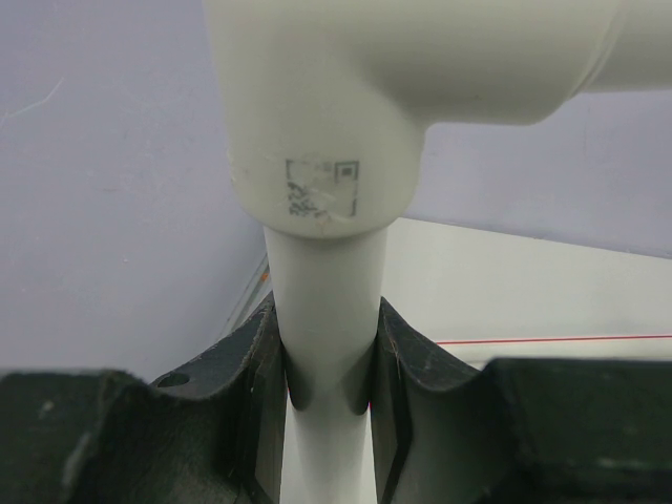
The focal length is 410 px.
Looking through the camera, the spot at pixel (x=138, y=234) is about 0.349 m away.
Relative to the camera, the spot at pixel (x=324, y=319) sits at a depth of 0.099 m.
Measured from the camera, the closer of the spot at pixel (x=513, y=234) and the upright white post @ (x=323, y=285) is the upright white post @ (x=323, y=285).
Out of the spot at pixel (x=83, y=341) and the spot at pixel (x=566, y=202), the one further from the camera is the spot at pixel (x=566, y=202).
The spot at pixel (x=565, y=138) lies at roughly 0.486 m from the camera.
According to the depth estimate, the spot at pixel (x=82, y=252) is 0.295 m from the camera.
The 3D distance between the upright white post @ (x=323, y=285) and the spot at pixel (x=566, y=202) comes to 0.549 m.
